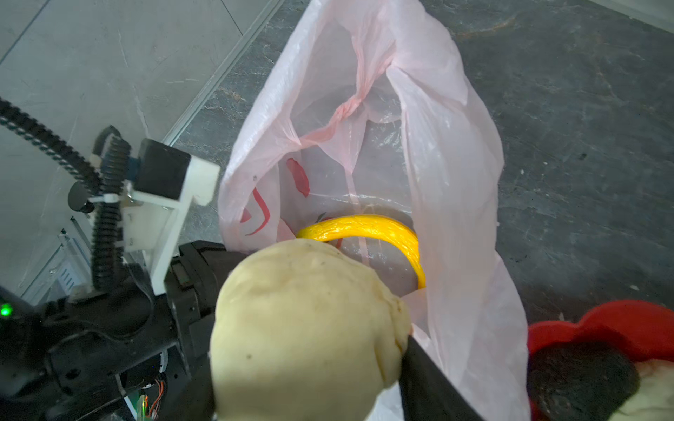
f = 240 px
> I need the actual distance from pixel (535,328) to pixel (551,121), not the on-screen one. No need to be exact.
around 9 inches
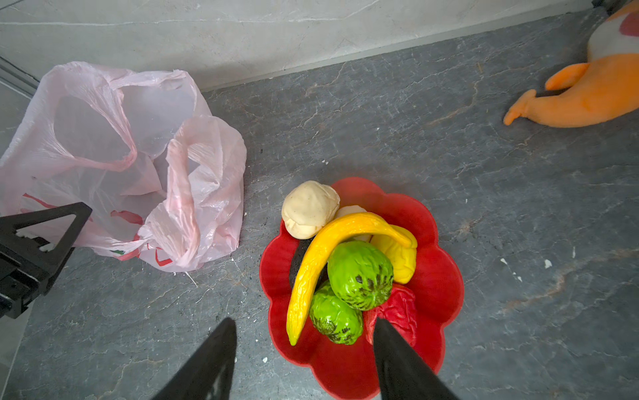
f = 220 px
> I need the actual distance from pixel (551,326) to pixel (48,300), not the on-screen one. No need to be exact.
around 33 inches
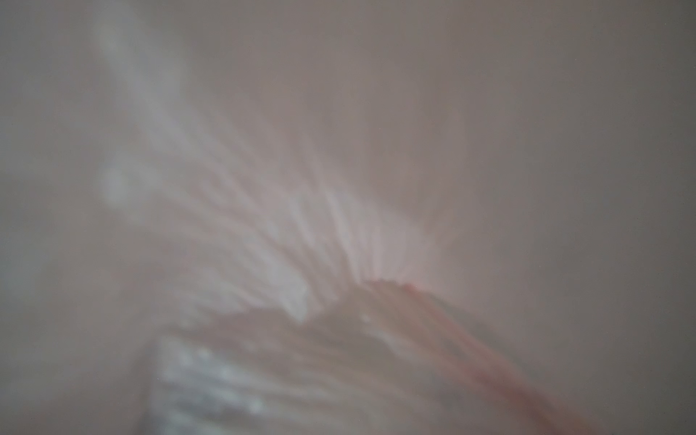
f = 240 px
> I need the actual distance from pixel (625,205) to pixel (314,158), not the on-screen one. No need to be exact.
around 8 inches
